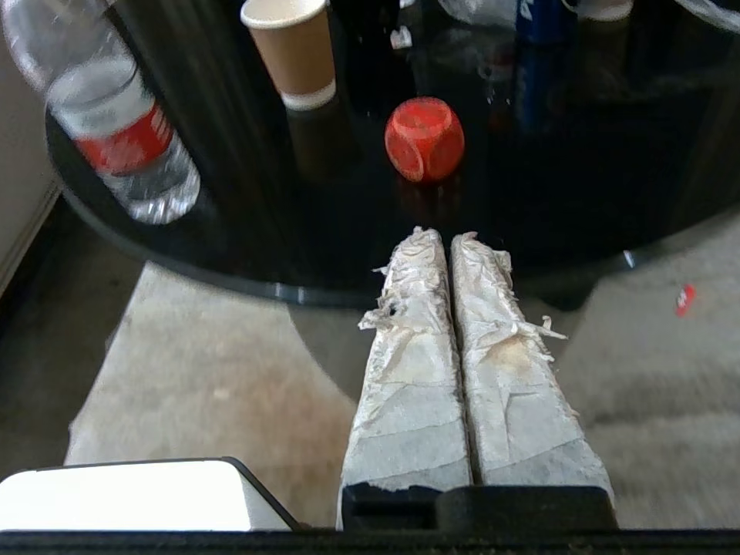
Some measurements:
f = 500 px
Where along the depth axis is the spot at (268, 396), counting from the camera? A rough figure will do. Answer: Close to 82 cm.
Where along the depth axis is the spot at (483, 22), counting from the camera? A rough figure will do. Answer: Close to 57 cm.
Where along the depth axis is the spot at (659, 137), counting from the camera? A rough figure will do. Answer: Close to 41 cm.
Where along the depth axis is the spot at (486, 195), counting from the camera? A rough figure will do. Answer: Close to 41 cm.
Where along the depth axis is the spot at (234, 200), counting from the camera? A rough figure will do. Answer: Close to 45 cm.
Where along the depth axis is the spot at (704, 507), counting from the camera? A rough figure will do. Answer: Close to 61 cm.
